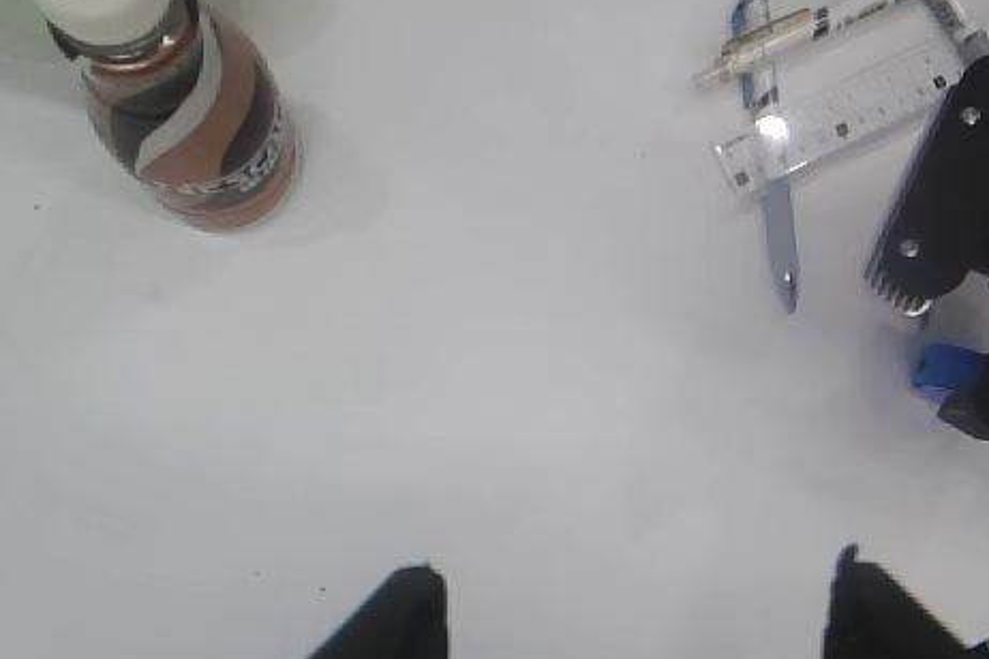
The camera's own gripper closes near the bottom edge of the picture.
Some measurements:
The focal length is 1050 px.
To line up with the pens, the gripper must shift right.
Using the gripper's own axes, the move from the fingertips to the coffee bottle is 126 mm to the left, 45 mm up and 189 mm forward.
The pens sit 436 mm from the camera.
